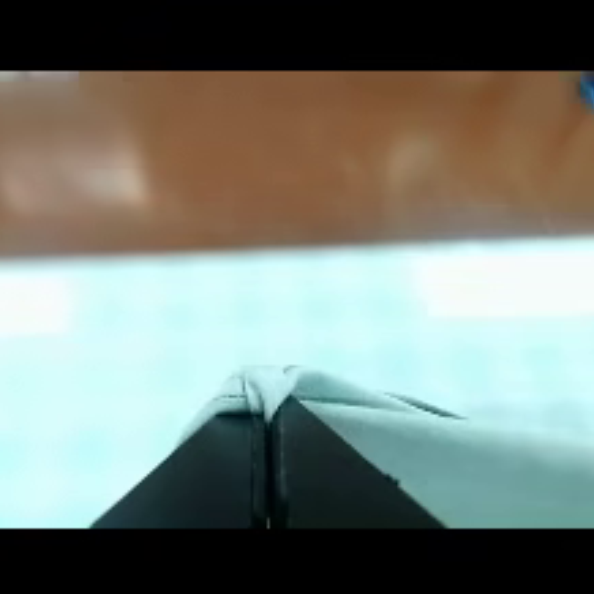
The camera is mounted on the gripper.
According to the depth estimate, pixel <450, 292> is 740 mm from the camera.
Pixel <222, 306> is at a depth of 717 mm.
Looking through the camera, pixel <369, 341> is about 701 mm away.
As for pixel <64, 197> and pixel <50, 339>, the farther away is pixel <64, 197>.
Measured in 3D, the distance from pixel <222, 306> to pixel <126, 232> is 157 mm.
